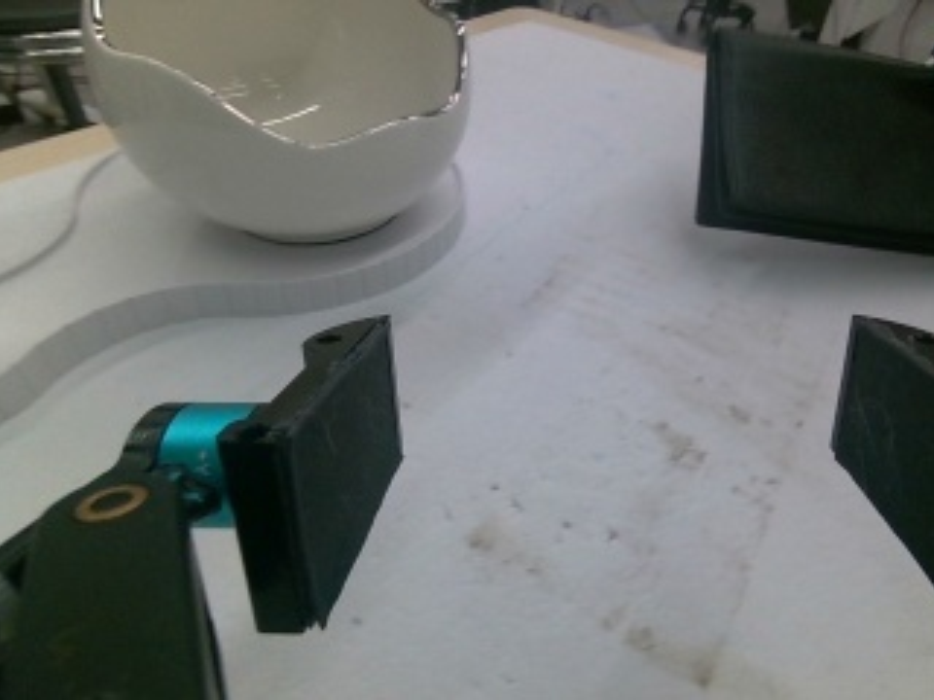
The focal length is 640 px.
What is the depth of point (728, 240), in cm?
33.2
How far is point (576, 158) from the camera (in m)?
0.386
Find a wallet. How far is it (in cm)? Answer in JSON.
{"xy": [862, 153], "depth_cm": 32.3}
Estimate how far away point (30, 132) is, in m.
1.583
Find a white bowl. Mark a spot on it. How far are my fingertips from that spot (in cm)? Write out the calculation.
Where the fingertips would meet: at (614, 392), depth ≈ 11.4 cm
White bowl: at (284, 106), depth ≈ 29.0 cm
Ahead = object depth - fingertip depth = 29.0 - 11.4 = 17.6 cm
Right of the fingertips ≈ -13.7 cm
Down from the fingertips ≈ -12.0 cm
Distance = sqrt(ahead^2 + right^2 + down^2) = sqrt(17.6^2 + (-13.7)^2 + (-12.0)^2) = 25.3 cm
